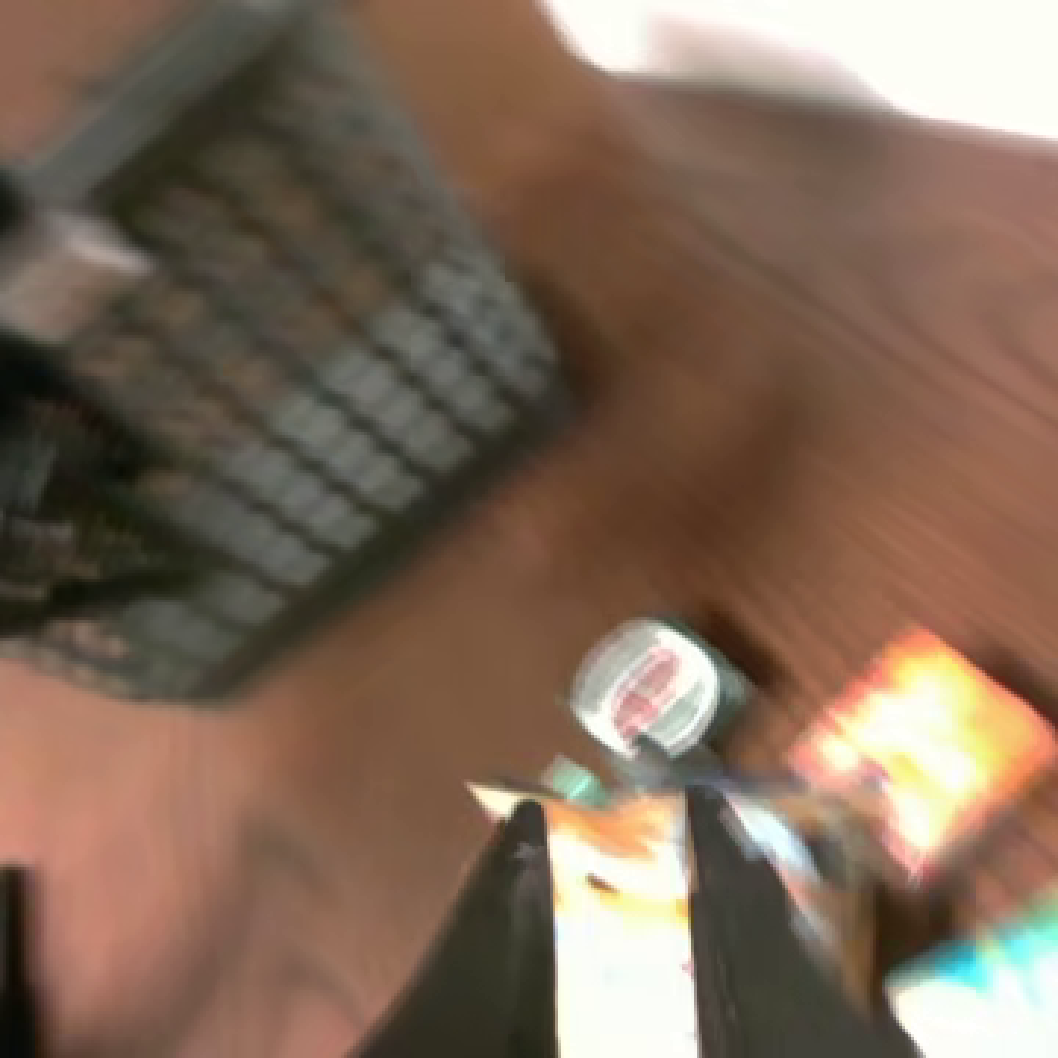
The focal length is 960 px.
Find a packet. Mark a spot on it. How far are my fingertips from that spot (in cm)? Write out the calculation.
Where the fingertips would meet: at (588, 875), depth ~ 9.5 cm
Packet: at (930, 747), depth ~ 31.6 cm
Ahead = object depth - fingertip depth = 31.6 - 9.5 = 22.1 cm
Right of the fingertips ~ 11.3 cm
Down from the fingertips ~ 3.9 cm
Straight-line distance = sqrt(ahead**2 + right**2 + down**2) = sqrt(22.1**2 + 11.3**2 + 3.9**2) = 25.1 cm
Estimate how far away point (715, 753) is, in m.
0.386
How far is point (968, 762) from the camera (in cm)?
30.6
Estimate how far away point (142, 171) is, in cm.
39.3
